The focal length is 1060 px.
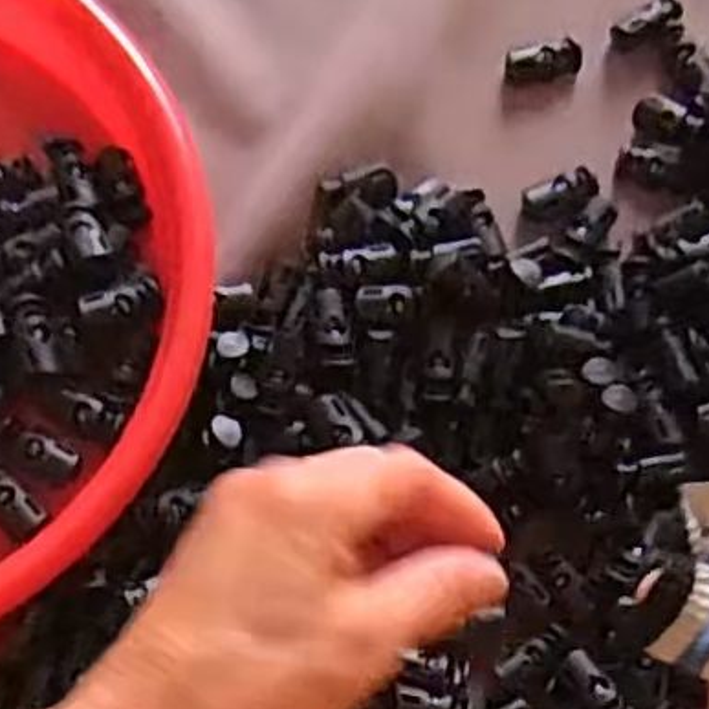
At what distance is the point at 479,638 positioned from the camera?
33.7 cm

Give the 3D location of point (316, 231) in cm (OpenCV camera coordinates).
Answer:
(-1.2, -4.0, 37.6)

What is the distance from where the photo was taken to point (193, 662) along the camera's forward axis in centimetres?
24.0

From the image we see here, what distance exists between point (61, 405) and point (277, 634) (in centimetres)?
14.4

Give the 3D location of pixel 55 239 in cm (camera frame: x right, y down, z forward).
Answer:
(-9.9, -3.6, 37.3)

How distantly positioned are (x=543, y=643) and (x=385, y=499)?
0.10 m

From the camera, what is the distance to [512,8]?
16.49 inches

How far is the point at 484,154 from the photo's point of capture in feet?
1.31

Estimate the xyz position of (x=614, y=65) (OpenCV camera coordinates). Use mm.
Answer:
(99, -106, 414)

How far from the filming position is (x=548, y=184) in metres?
0.39

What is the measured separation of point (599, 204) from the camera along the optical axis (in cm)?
38.7

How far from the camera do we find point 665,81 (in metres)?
0.41

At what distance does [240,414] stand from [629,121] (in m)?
0.18

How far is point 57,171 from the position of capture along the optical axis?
0.39 metres

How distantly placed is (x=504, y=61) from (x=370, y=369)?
0.438ft

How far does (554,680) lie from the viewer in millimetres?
332

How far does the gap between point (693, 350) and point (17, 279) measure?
0.23 m
